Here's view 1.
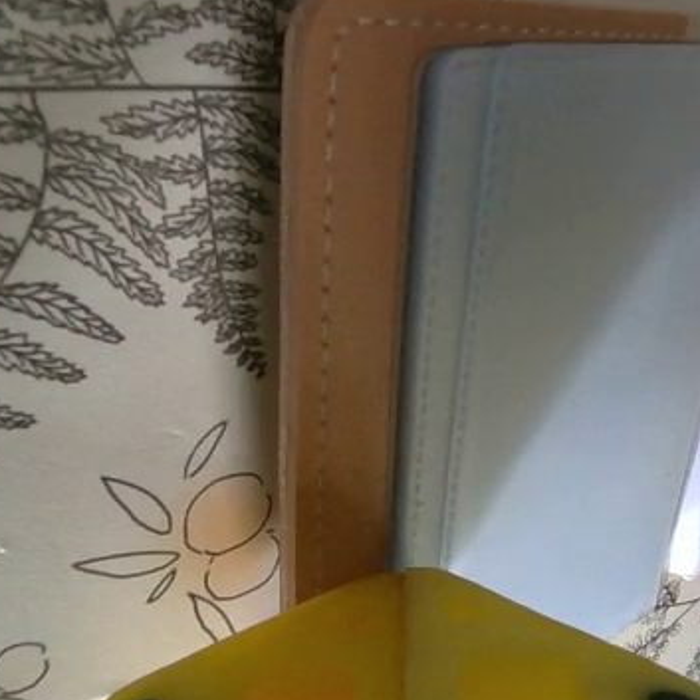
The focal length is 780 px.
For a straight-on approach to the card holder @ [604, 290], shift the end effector 2.5 cm to the right and 3.3 cm up.
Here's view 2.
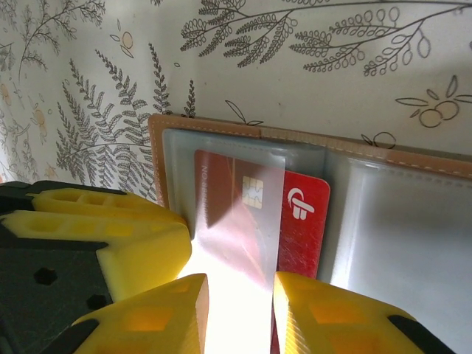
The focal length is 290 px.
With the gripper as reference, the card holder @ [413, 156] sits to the right.
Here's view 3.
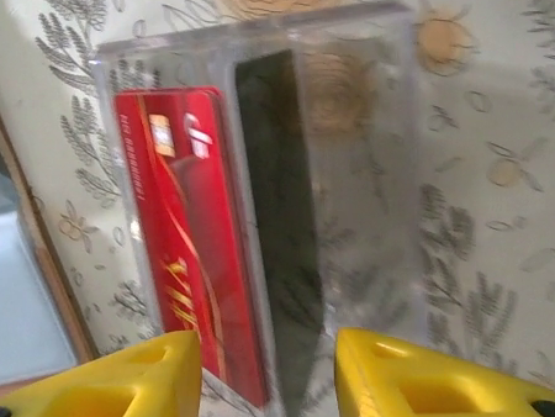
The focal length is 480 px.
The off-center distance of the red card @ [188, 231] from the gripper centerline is 2.1 cm to the left.
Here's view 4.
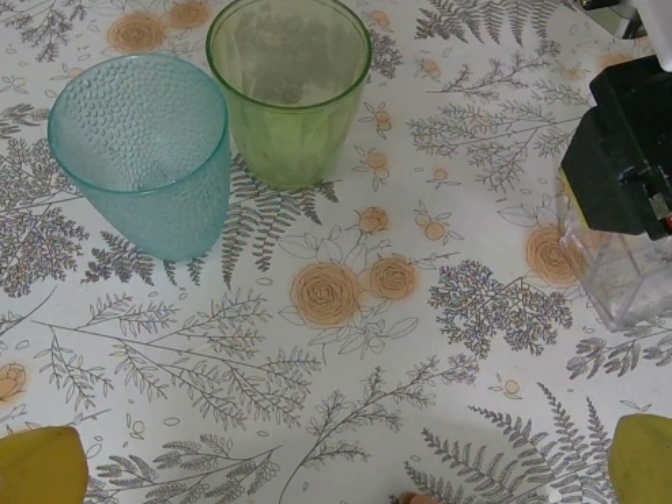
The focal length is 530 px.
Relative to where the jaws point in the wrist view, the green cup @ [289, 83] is 2.4 cm up.
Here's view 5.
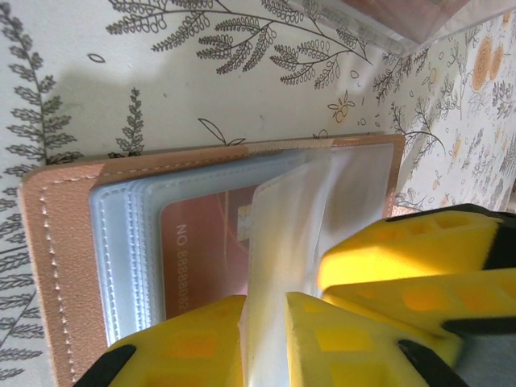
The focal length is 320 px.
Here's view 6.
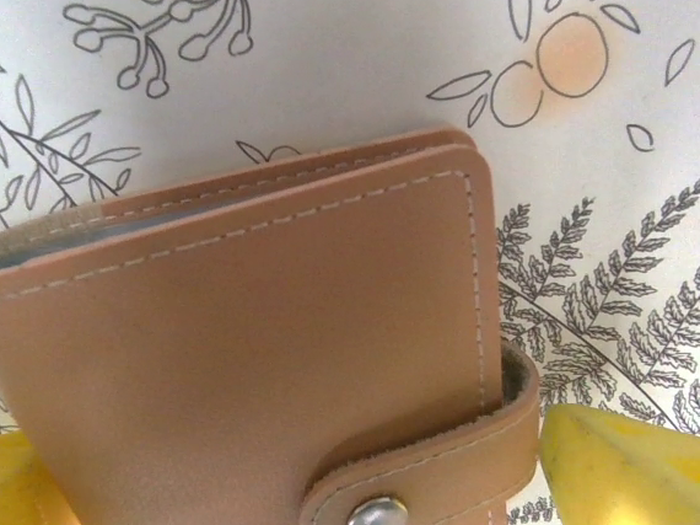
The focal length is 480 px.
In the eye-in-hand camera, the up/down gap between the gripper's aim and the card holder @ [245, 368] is 3.1 cm up.
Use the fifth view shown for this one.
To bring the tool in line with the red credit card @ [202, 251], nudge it left.
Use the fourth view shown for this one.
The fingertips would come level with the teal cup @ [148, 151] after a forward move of 22.3 cm.
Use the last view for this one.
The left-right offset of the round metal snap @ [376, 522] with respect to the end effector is 0.8 cm to the right.
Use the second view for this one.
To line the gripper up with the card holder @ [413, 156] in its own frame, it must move 4.3 cm up.
